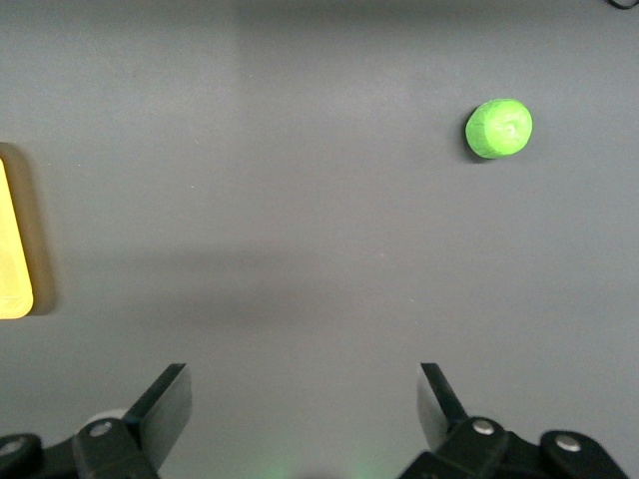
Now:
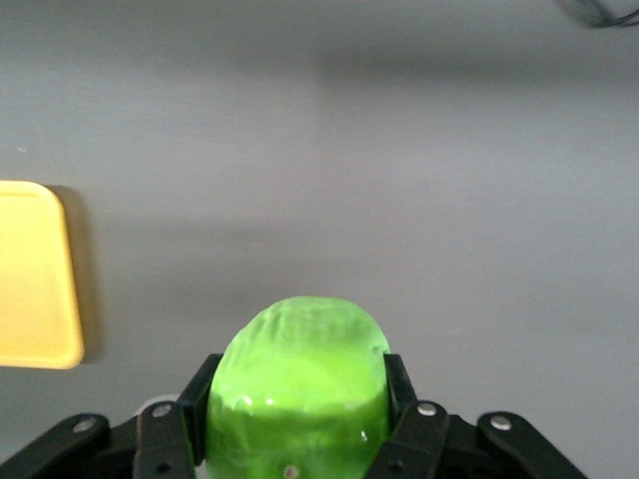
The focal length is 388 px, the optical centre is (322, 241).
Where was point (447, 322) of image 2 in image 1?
[373, 249]
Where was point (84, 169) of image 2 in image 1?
[24, 125]
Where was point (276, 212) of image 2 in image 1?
[208, 156]
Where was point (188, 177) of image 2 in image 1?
[124, 128]
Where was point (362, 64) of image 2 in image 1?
[275, 13]
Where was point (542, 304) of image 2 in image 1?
[455, 226]
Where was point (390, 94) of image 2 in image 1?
[302, 40]
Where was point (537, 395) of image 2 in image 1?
[459, 312]
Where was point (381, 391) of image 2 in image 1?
moved
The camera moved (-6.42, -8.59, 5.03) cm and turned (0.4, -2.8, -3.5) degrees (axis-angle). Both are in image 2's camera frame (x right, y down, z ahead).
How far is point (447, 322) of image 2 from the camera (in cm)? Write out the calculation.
In image 1: (373, 249)
Lens distortion: small
With the camera's turn undone = (373, 249) rotated by (-0.4, 2.8, 3.5) degrees = (392, 255)
Parallax in y = 255 - 322 = -67 px
Pixels from centre = 255 - 241 = 14 px
Depth = (focal length × move down - pixels from centre × move ahead) / parallax = (388 × (-8.59) - 14 × 5.03) / (-67) = (-3332.92 - 70.42) / (-67) = -3403.34 / (-67) = 50.8 cm
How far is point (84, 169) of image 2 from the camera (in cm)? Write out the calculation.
In image 1: (24, 125)
Lens distortion: small
With the camera's turn undone = (24, 125) rotated by (-0.4, 2.8, 3.5) degrees = (61, 115)
Parallax in y = 115 - 169 = -54 px
Pixels from centre = 115 - 241 = -126 px
Depth = (focal length × move down - pixels from centre × move ahead) / parallax = (388 × (-8.59) - (-126) × 5.03) / (-54) = (-3332.92 - (-633.78)) / (-54) = -2699.14 / (-54) = 50.0 cm
